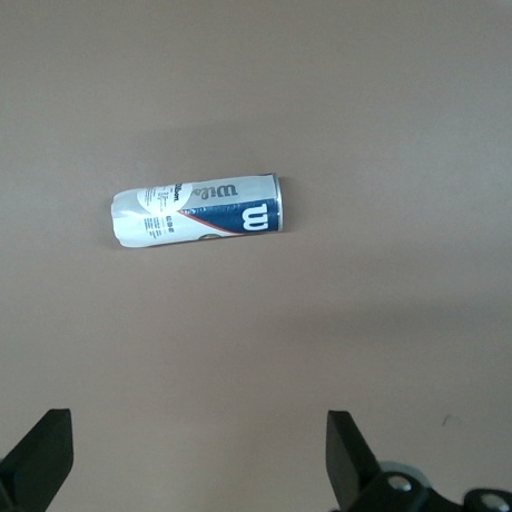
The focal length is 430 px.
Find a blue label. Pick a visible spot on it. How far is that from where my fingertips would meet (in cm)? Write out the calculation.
Where the fingertips would meet: at (200, 435), depth ≈ 16.4 cm
Blue label: at (257, 216), depth ≈ 52.7 cm
Forward = object depth − fingertip depth = 52.7 − 16.4 = 36.3 cm
Right of the fingertips ≈ 4.7 cm
Down from the fingertips ≈ -13.0 cm
Total distance = √(forward² + right² + down²) = √(36.3² + 4.7² + (-13.0)²) = 38.8 cm
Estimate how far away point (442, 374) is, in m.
0.622
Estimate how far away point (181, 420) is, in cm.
63.3
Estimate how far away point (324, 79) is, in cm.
57.5
